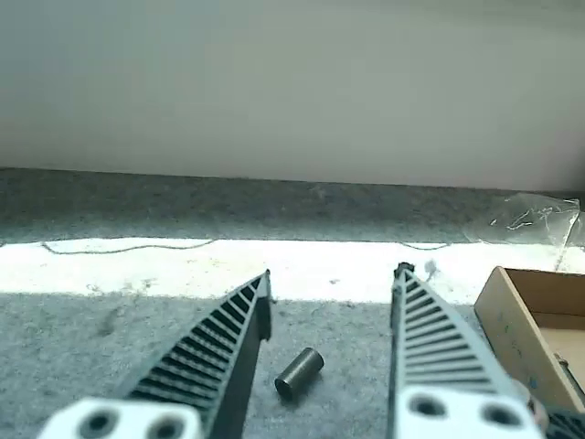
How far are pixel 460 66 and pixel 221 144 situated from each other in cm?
27.9

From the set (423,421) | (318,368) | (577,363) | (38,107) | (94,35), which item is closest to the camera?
(423,421)

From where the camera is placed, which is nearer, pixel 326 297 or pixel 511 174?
pixel 326 297

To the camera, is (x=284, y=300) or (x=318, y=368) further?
(x=284, y=300)

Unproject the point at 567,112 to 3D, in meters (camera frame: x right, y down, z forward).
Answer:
(0.336, -0.129, 0.504)

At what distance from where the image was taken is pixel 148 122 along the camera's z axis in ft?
1.474

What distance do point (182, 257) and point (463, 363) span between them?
1.048ft

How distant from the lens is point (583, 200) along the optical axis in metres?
0.558

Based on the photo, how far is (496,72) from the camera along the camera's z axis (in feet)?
1.526

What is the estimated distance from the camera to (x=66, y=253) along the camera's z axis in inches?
14.18

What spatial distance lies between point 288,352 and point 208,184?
0.791 ft

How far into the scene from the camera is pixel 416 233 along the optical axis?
0.448 m

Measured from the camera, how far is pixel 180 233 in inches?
15.77

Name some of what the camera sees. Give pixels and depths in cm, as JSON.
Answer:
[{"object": "loose sleeve", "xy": [301, 372], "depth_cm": 27.5}]

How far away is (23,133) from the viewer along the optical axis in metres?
0.439

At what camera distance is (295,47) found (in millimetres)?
425

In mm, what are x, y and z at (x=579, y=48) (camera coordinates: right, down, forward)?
(322, -191, 459)

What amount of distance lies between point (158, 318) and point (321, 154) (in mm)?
276
